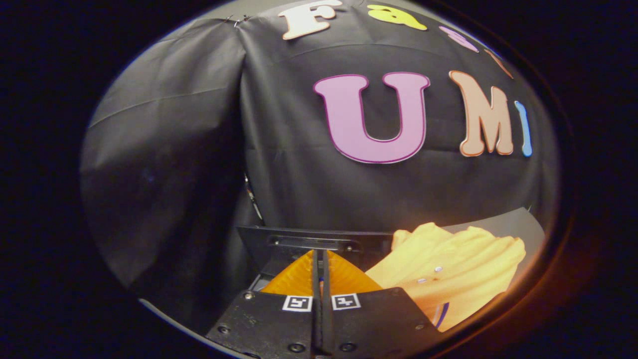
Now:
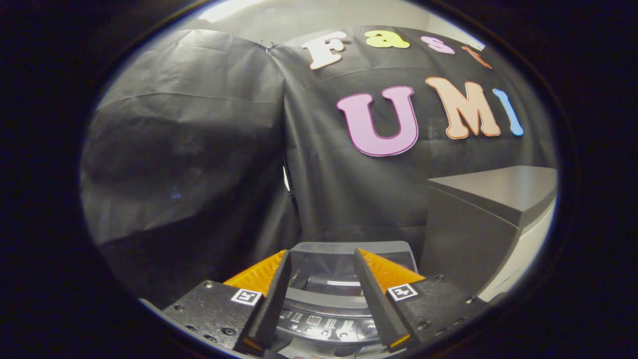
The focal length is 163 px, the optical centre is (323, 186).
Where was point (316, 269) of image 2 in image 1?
hidden
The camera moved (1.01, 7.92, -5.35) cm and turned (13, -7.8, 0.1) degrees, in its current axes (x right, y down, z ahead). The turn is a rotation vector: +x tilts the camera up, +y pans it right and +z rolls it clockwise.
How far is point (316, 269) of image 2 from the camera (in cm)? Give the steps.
In image 1: hidden, so can't triangulate
Depth by eye: about 42.0 cm
